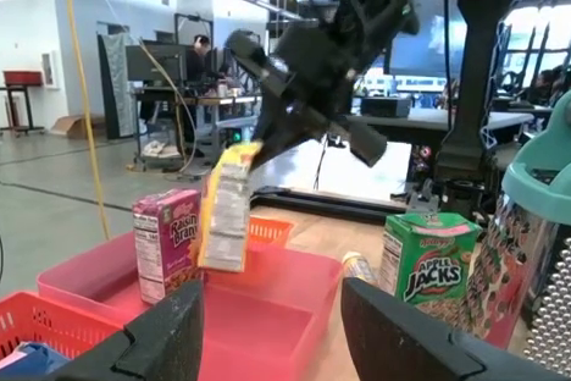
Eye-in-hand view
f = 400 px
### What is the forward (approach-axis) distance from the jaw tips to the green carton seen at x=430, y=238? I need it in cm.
The green carton seen at x=430, y=238 is 23.3 cm ahead.

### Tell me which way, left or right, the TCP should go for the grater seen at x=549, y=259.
From what I can see, right.

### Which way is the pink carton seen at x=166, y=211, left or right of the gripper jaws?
Hmm, left.

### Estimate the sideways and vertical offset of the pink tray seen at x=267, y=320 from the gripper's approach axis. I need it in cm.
The sideways and vertical offset from the gripper's axis to the pink tray seen at x=267, y=320 is 2.5 cm right and 18.7 cm down.

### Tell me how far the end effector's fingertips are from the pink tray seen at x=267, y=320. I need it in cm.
It measures 32.5 cm.

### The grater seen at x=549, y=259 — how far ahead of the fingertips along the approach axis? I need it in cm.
The grater seen at x=549, y=259 is 9.8 cm ahead.

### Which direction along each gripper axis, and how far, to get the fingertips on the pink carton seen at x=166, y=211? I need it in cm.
It's 7.8 cm left, 6.8 cm down and 27.4 cm forward in the gripper's frame.

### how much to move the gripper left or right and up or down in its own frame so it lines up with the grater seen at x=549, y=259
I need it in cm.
In the gripper frame, pointing the fingers straight at the grater seen at x=549, y=259 calls for a shift of 16.2 cm right and 3.6 cm down.

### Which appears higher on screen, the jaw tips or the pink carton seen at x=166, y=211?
The pink carton seen at x=166, y=211 is higher in the picture.

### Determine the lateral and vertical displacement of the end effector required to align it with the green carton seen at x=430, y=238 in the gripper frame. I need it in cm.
It's 16.6 cm right and 8.0 cm down.

